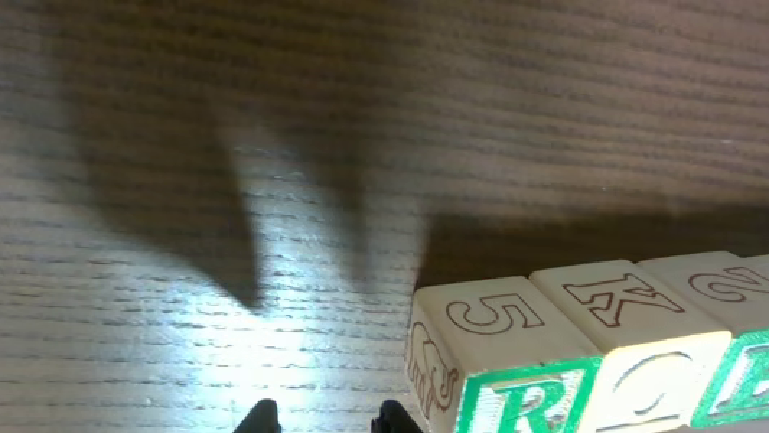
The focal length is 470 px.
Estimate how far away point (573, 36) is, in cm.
9.0
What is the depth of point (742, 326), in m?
0.097
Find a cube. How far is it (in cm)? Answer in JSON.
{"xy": [729, 283], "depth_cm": 11.1}
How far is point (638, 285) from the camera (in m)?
0.110
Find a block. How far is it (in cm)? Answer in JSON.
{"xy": [658, 338], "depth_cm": 9.4}
